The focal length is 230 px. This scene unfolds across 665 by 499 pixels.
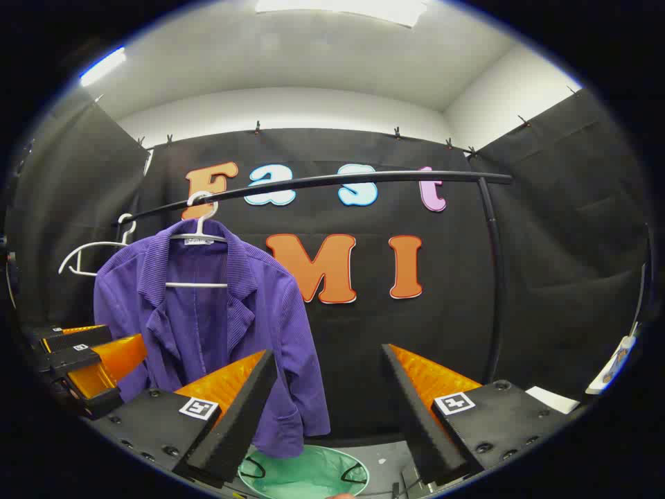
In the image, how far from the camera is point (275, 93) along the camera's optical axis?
4.771ft

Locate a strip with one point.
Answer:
[101, 66]

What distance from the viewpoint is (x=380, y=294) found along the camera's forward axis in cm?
92.0

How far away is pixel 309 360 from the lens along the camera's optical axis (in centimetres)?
43.3

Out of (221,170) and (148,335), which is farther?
(221,170)

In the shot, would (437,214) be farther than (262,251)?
Yes

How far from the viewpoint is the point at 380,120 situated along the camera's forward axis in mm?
1519

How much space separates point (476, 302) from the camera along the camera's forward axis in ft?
3.143

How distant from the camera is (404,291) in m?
0.934

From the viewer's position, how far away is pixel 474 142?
54.68 inches

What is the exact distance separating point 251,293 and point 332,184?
0.902ft

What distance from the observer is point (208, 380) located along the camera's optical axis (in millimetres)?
87

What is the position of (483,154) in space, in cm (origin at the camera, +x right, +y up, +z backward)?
(95.7, 68.6, -104.1)

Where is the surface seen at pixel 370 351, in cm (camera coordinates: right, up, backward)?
(16.9, -50.3, -86.7)

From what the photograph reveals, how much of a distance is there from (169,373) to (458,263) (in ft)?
3.920

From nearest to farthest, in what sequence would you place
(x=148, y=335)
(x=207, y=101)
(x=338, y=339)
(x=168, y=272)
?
(x=148, y=335) → (x=168, y=272) → (x=338, y=339) → (x=207, y=101)

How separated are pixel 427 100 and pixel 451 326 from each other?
2278 millimetres

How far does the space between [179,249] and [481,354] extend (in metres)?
1.428
